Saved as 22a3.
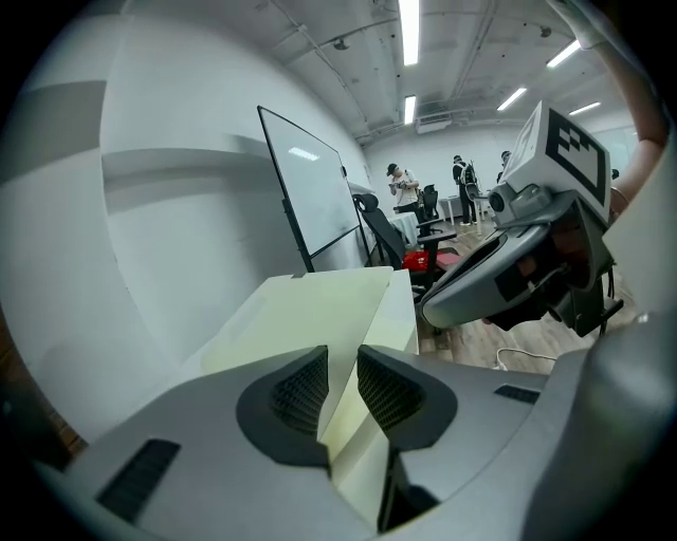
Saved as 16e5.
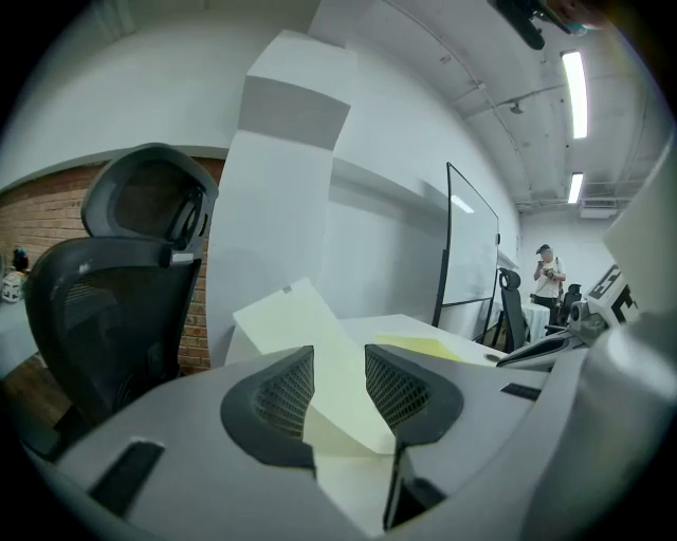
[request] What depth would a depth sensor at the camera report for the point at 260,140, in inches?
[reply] 18.1
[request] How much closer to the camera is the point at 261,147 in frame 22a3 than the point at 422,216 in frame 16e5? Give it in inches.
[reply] 13.1
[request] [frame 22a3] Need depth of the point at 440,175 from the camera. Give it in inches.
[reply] 148.0
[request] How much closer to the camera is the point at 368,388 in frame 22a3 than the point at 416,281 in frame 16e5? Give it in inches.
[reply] 40.3
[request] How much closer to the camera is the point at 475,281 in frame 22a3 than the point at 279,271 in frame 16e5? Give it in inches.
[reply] 18.4
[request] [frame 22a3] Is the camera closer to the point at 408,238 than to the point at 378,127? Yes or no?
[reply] yes
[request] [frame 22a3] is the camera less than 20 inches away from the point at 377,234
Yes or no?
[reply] no
